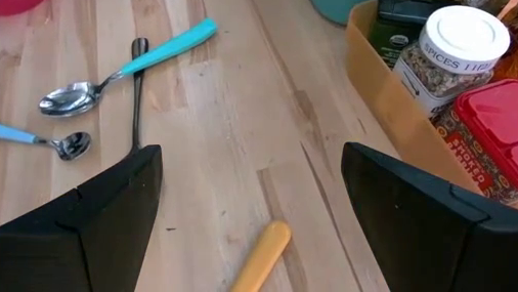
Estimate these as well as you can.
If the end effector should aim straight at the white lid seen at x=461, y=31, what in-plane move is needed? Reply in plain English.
Needs 12.7 cm to the right and 2.8 cm up to point at the white lid seen at x=461, y=31.
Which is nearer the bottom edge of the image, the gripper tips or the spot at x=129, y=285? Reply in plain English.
The spot at x=129, y=285 is closer to the bottom edge than the gripper tips.
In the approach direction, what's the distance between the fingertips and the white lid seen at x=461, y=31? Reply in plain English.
Looks like 10.3 cm.
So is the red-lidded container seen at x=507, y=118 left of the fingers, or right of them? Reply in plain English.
I'd say right.
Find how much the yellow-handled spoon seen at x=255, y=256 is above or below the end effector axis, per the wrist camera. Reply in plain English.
Move 13.0 cm down.
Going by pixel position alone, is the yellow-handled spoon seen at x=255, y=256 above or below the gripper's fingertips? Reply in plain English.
In the image, the yellow-handled spoon seen at x=255, y=256 is below the gripper's fingertips.
